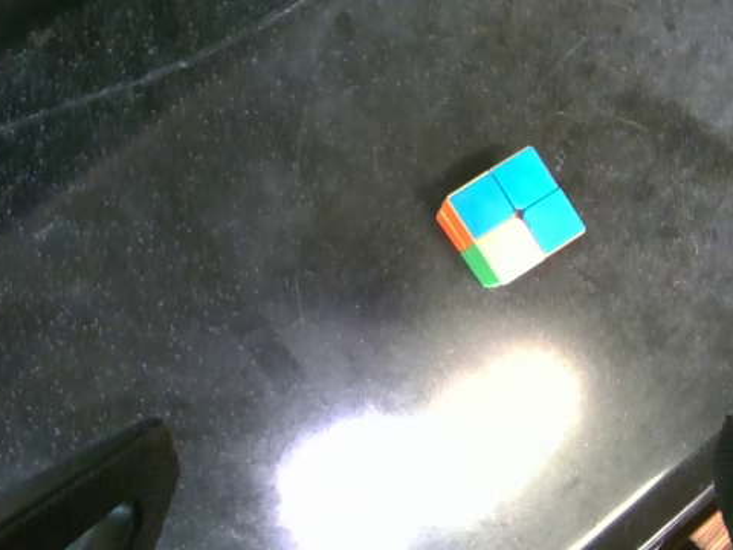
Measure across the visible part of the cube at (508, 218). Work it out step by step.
Actual size ~ 5.1 cm
Edges: (480, 176), (538, 263)
Size in pixels = sqrt((538 - 480)**2 + (263 - 176)**2) = 105 px
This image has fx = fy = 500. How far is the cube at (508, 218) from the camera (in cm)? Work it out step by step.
Distance from the camera = focal length * actual size / size in pixels = 500 * 5.1 / 105 = 24.3 cm
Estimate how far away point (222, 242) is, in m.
0.284
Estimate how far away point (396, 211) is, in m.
0.292
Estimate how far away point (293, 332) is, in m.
0.284
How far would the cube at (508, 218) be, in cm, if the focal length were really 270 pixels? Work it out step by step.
Distance from the camera = focal length * actual size / size in pixels = 270 * 5.1 / 105 = 13.1 cm
